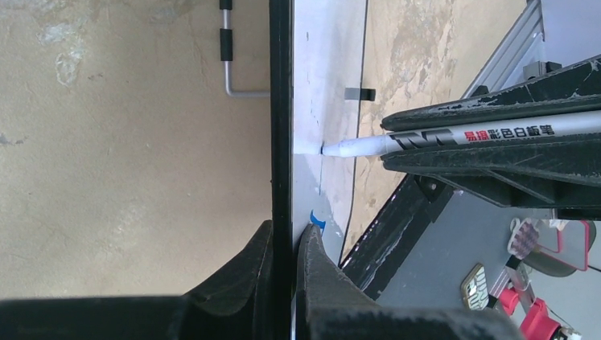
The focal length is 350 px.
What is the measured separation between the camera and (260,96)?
33.0 centimetres

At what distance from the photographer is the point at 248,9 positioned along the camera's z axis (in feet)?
0.989

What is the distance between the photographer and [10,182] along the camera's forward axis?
239 mm

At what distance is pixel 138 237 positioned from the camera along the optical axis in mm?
301

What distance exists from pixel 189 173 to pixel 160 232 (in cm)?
5.9

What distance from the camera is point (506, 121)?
5.13 inches

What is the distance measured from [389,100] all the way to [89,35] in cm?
32.9

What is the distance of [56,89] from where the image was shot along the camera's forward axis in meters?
0.240

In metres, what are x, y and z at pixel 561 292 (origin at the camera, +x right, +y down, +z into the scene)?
(1.666, 0.784, 2.131)

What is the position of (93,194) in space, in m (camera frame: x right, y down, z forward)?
(-0.161, 0.020, 0.271)

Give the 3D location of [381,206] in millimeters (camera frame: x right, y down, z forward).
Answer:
(116, 52, 491)

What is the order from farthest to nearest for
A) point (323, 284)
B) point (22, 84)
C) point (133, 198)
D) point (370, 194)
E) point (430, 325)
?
1. point (370, 194)
2. point (133, 198)
3. point (22, 84)
4. point (323, 284)
5. point (430, 325)

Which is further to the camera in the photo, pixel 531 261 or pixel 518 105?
pixel 531 261

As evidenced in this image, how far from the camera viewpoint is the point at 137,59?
0.263 meters

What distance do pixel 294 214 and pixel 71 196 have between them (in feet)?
0.745

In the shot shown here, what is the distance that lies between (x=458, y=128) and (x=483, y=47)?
492mm

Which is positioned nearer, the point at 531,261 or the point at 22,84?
the point at 22,84

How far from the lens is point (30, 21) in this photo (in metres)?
0.223

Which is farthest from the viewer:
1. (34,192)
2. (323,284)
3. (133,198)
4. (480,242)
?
(480,242)

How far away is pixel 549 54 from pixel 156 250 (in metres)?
0.762

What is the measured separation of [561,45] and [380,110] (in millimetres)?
451

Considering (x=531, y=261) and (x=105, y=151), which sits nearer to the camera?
(x=105, y=151)

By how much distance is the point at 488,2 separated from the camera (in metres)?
0.514
